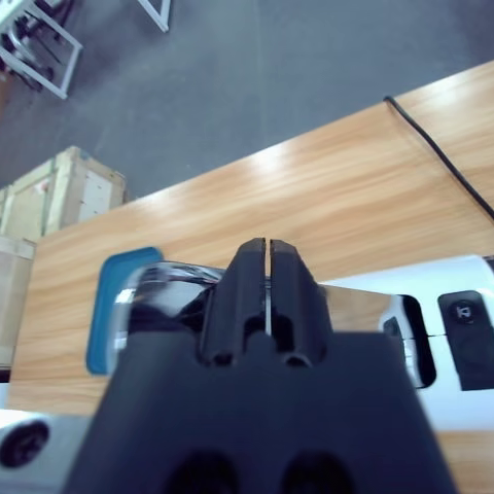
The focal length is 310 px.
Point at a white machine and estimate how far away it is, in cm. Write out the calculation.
Pixel: (449, 313)
Opposite edges: (414, 264), (444, 429)
Apparent size = sqrt((444 - 414)^2 + (429 - 264)^2) = 168 px
True size: about 9.3 cm
Distance from the camera = focal length * true size / apparent size = 310 * 9.3 / 168 = 17.2 cm
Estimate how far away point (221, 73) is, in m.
1.906
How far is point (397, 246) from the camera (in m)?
0.390
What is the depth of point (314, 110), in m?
1.493
